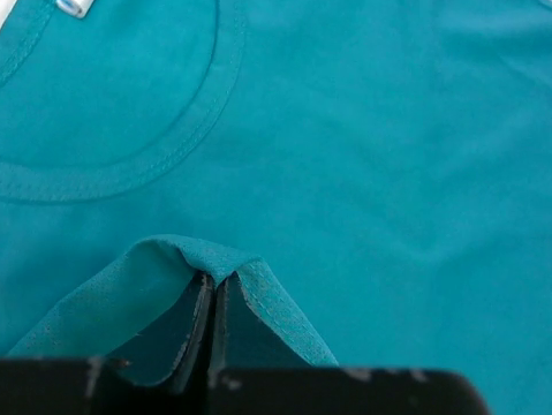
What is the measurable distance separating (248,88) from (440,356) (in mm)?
182

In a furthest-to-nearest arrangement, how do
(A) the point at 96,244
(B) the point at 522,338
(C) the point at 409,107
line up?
(B) the point at 522,338 → (C) the point at 409,107 → (A) the point at 96,244

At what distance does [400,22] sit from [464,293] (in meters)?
0.168

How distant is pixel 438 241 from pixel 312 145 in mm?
98

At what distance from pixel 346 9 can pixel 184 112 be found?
0.122m

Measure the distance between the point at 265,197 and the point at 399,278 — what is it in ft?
0.298

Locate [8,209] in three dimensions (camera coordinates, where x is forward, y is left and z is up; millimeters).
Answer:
(158, 98, -1)

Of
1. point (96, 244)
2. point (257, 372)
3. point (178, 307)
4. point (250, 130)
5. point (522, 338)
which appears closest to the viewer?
point (257, 372)

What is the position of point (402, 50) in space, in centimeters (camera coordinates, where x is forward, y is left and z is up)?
(28.2, -7.5, 9.4)

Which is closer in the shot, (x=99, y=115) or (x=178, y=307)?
(x=178, y=307)

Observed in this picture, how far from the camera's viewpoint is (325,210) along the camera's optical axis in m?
0.235

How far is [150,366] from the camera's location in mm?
70

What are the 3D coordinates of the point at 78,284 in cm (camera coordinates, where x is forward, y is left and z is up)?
(16.8, 7.6, -3.0)

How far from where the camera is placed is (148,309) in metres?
0.171

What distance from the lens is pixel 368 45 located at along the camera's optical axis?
268 mm

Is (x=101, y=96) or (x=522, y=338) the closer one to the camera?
(x=101, y=96)

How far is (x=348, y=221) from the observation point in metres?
0.241

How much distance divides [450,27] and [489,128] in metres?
0.071

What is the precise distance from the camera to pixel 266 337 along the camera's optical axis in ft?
0.288

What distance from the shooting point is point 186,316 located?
0.321 feet

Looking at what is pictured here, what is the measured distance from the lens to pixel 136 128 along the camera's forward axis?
191mm

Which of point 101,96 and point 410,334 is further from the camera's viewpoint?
point 410,334

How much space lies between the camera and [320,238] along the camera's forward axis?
0.231 m
